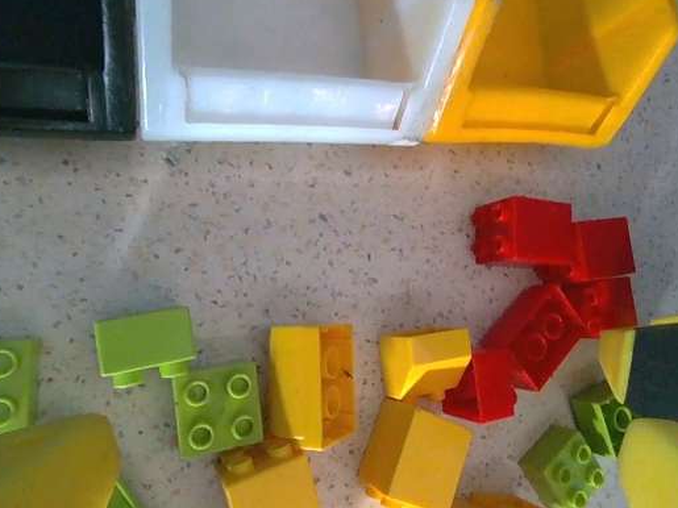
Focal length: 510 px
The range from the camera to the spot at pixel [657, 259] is 0.33 meters.
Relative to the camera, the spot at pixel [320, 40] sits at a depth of 0.25 meters.
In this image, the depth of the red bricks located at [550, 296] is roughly 0.26 meters.
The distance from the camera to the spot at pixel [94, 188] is 0.21 meters.
